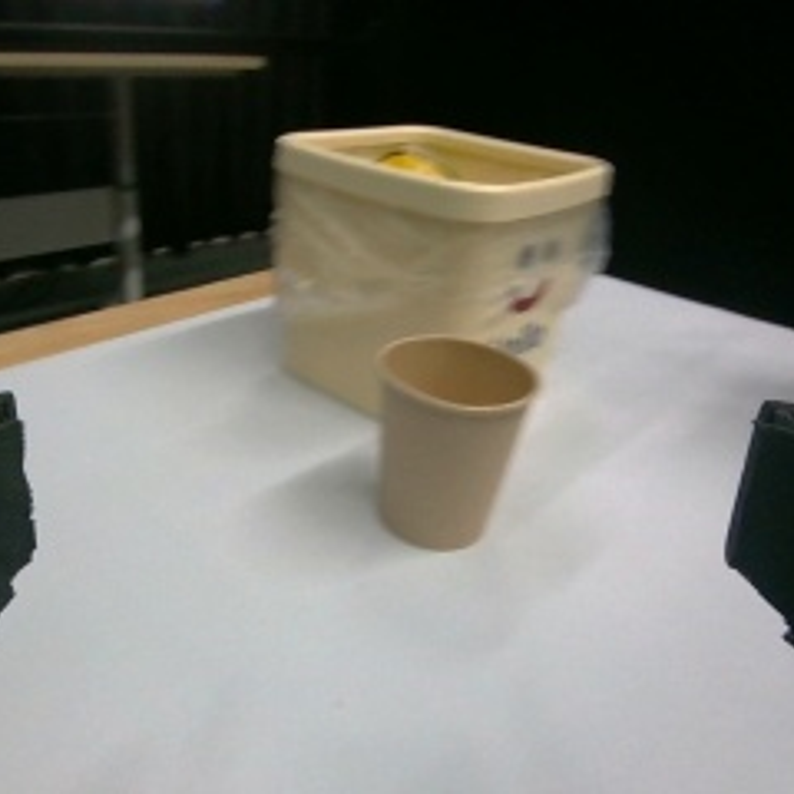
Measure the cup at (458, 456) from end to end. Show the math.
True size ≈ 10.0 cm
Edge pixels: (458, 339), (458, 547)
Size in pixels = 547 - 339 = 208 px
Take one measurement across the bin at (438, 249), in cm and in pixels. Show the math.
True size ≈ 20.8 cm
Edge pixels: (276, 271), (597, 271)
Size in pixels = 597 - 276 = 321 px
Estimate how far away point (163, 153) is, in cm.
243.8
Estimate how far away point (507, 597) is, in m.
0.311
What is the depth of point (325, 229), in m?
0.410
